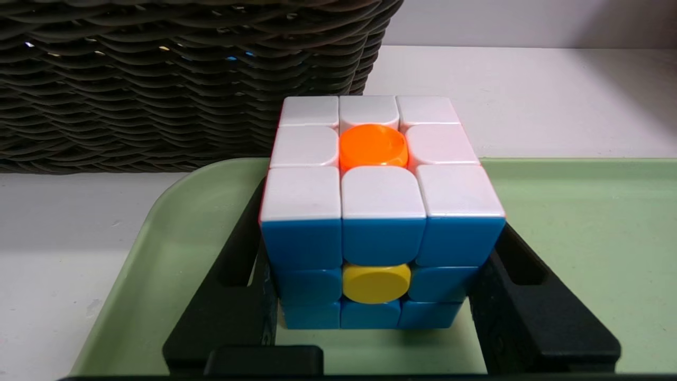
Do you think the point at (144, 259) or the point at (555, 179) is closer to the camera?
The point at (144, 259) is closer to the camera.
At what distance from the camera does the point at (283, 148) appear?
About 0.099 metres from the camera.
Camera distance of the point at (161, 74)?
0.115 metres.
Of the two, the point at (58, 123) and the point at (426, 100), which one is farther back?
The point at (58, 123) is further away.
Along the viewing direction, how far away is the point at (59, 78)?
It's roughly 0.118 metres from the lens.
